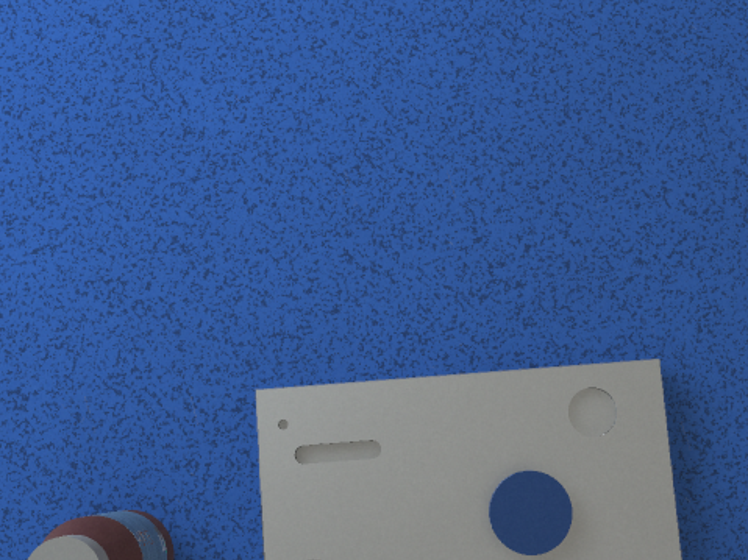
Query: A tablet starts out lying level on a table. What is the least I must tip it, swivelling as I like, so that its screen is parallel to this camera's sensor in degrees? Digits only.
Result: 9
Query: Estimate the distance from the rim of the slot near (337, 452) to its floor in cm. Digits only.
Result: 0.5
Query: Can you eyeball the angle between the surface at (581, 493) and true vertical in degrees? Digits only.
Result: 90
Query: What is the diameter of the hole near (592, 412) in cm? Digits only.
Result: 2.2
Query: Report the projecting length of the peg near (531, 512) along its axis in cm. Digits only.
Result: 0.8
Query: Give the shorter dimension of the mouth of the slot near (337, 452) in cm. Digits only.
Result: 0.8
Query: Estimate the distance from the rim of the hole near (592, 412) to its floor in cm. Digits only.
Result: 0.4
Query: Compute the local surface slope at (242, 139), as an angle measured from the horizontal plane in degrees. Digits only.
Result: 0
